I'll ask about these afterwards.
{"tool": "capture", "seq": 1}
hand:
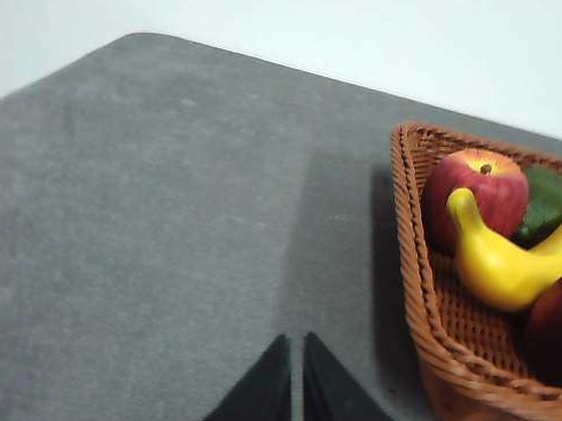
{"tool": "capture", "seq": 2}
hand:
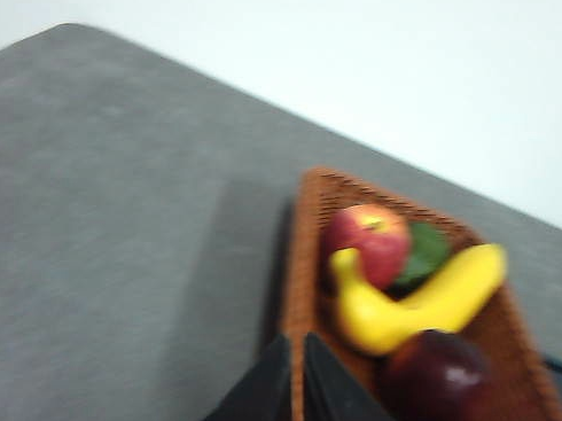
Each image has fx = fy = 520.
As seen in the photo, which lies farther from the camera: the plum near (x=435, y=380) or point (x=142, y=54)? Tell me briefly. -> Point (x=142, y=54) is the more distant one.
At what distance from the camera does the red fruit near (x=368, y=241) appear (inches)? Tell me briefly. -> It's 15.0in away.
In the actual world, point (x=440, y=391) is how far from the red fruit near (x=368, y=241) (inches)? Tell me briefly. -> Somewhere around 4.7in.
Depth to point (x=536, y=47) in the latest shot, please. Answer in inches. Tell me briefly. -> I'd say 27.0in.
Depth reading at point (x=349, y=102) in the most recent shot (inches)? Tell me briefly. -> Around 28.9in.
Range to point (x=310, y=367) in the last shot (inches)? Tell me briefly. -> I'd say 4.0in.
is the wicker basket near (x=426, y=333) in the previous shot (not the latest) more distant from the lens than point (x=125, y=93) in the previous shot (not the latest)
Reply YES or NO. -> NO
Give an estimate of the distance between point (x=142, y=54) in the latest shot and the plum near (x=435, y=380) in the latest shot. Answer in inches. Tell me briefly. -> Around 22.1in, point to point.
